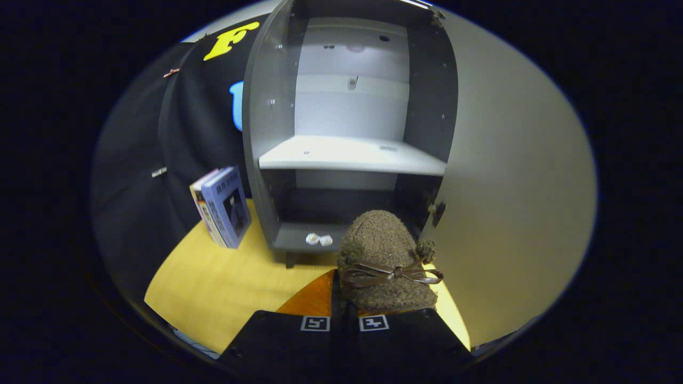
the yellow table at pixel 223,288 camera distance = 30.9 centimetres
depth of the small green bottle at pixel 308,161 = no small green bottle in this image
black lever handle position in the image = not in frame
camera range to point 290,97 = 36.6 centimetres
